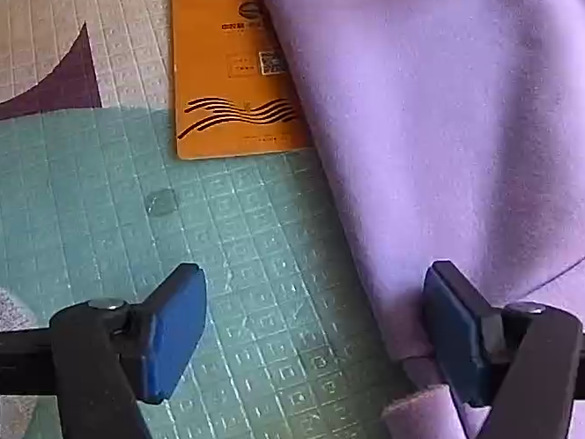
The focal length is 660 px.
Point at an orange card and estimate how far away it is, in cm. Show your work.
Location: (234, 97)
Endpoints: (173, 66), (284, 60)
Span in the image = sqrt((284 - 173)^2 + (66 - 60)^2) = 111 px
Physical span ≈ 3.8 cm
Depth = focal length * physical span / span in the image = 660 * 3.8 / 111 = 22.6 cm
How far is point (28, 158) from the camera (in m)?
0.193
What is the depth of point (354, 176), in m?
0.190
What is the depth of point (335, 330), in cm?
16.7
